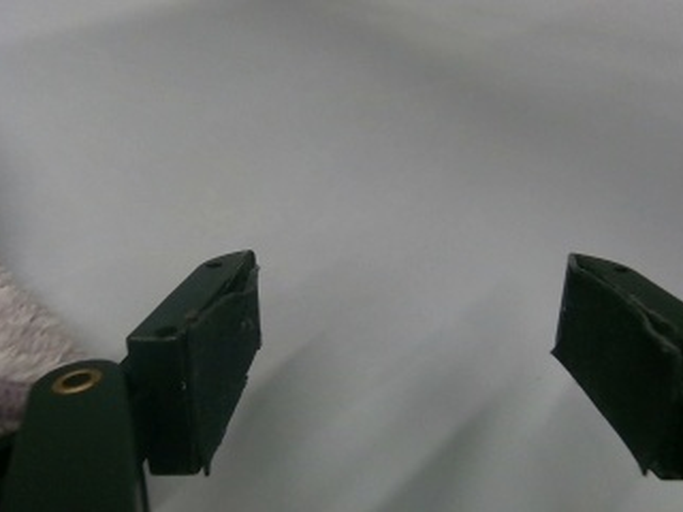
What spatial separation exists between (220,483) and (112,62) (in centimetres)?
16.0

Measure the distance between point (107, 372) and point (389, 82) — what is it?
17.0 cm

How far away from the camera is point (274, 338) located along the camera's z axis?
0.12 metres

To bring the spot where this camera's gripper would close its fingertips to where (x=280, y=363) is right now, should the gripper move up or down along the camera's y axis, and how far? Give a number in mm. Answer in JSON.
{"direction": "down", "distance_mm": 19}

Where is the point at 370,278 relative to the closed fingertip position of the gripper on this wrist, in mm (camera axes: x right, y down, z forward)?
(-7, -1, 24)

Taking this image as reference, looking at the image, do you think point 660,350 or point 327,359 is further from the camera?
point 327,359

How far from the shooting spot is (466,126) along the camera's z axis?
188mm

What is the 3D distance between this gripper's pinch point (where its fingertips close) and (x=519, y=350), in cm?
4.3

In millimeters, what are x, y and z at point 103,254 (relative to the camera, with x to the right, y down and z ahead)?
(-65, 0, 130)

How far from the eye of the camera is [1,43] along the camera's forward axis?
17.9 centimetres

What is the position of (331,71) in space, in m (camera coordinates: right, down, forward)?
(-0.004, -0.079, 0.198)

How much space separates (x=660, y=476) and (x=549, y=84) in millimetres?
198

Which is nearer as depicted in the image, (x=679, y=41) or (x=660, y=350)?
(x=660, y=350)

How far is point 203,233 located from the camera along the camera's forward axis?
0.454ft

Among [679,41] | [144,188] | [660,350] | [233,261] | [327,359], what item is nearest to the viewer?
[660,350]

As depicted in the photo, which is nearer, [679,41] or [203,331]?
[203,331]

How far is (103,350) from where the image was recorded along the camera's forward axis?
4.45 inches

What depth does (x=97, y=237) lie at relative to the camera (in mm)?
132

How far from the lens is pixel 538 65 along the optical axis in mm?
228

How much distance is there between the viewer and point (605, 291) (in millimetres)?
77

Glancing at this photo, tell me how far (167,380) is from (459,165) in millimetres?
138

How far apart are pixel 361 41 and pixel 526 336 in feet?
0.51

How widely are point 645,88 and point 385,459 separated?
0.23 m

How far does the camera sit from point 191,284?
8.1 centimetres

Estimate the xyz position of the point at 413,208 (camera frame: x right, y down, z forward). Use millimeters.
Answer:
(24, -16, 156)

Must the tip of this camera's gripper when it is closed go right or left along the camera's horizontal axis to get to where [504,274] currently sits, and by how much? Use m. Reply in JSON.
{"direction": "right", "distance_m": 0.036}

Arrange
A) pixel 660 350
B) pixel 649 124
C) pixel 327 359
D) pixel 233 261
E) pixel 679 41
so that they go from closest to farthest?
pixel 660 350
pixel 233 261
pixel 327 359
pixel 649 124
pixel 679 41
